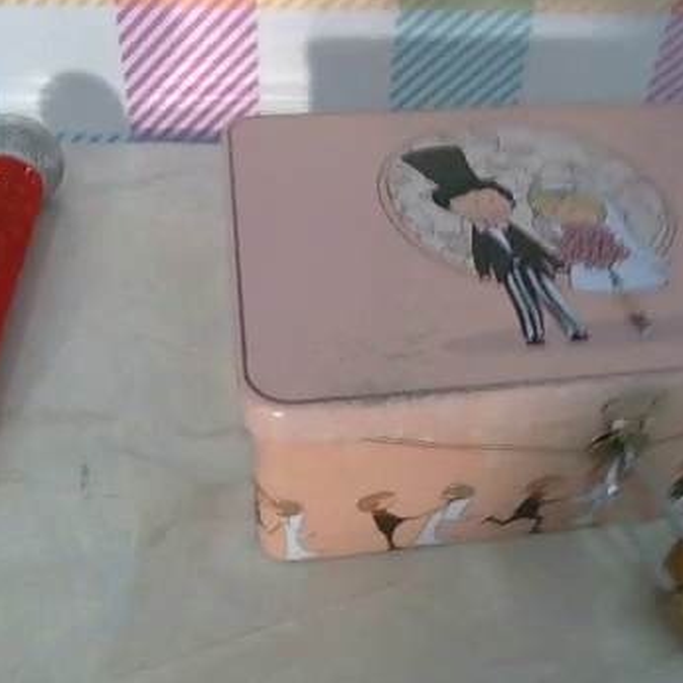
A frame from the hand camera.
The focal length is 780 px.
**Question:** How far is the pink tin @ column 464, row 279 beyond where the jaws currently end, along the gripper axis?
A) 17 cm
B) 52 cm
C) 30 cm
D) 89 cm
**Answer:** A

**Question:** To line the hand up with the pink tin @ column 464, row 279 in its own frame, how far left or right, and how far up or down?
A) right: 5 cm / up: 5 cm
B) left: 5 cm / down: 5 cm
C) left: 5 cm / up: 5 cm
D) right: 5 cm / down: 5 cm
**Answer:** D

